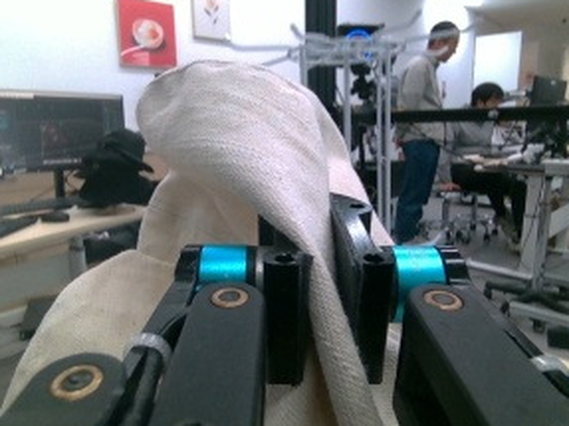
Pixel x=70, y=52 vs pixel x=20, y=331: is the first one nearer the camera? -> nope
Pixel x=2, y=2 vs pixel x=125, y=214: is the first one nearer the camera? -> nope
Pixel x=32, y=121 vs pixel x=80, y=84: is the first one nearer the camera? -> yep
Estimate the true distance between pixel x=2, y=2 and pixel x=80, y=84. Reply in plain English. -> I'd say 2.1 feet.
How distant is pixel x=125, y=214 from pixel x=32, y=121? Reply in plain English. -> The distance is about 1.8 feet.
